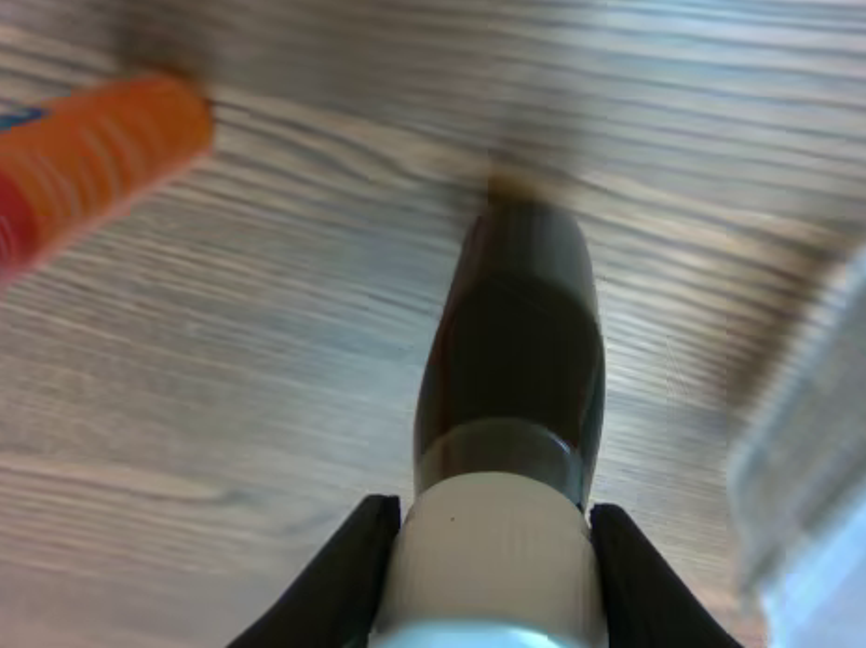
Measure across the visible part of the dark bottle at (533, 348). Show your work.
Physical size ≈ 3.3 cm
Edges: (435, 340), (602, 354)
Apparent size = √((602 − 435)² + (354 − 340)²) = 168 px
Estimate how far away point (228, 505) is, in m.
0.25
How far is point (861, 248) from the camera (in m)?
0.18
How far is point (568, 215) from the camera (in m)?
0.18
